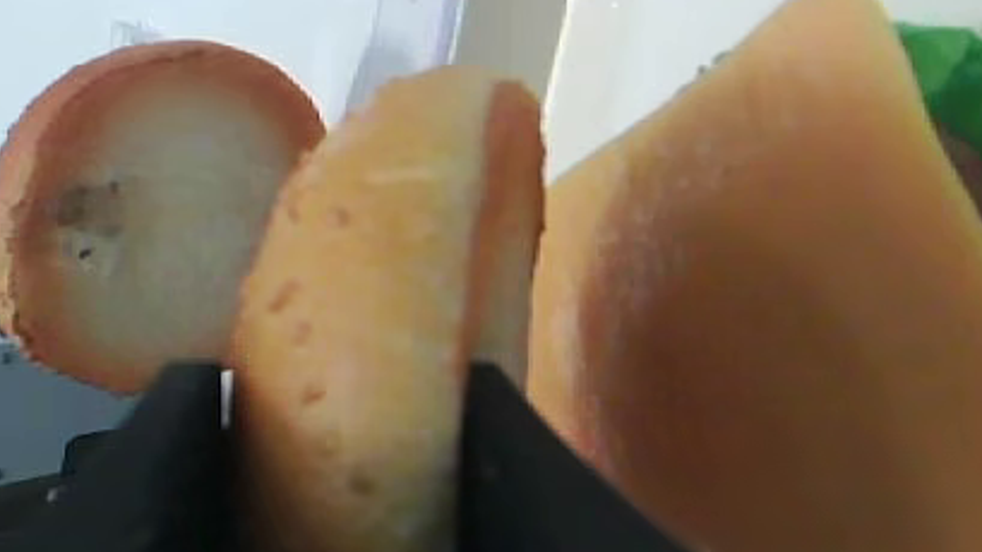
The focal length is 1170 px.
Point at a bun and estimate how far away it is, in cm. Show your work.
Position in the image: (138, 178)
Opposite edges: (58, 371), (205, 44)
Apparent span = sqrt((205 - 58)**2 + (371 - 44)**2) = 359 px
Actual span ~ 8.9 cm
Depth = focal length * actual span / apparent span = 1170 * 8.9 / 359 = 29.0 cm
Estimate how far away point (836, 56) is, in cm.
15.2
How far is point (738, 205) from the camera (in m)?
0.164
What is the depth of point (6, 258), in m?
0.278
